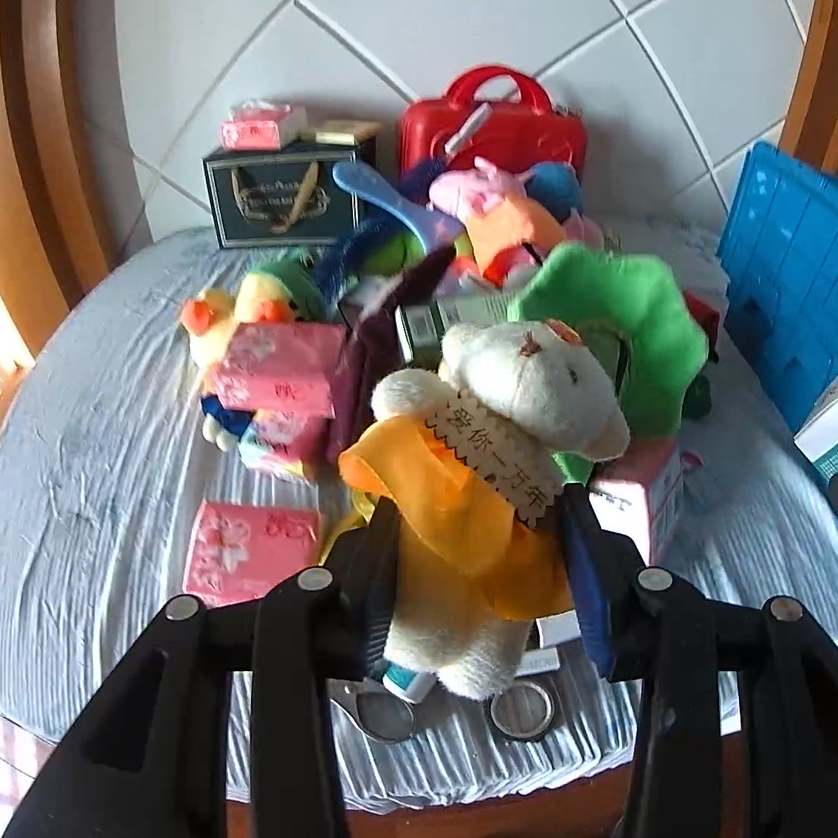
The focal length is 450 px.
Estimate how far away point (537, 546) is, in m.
0.104
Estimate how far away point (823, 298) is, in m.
0.390
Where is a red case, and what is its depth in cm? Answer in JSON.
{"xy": [524, 133], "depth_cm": 62.0}
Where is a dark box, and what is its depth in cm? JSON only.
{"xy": [253, 190], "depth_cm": 62.1}
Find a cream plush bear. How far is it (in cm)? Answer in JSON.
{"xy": [520, 393], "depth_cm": 11.1}
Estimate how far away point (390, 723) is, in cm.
26.2
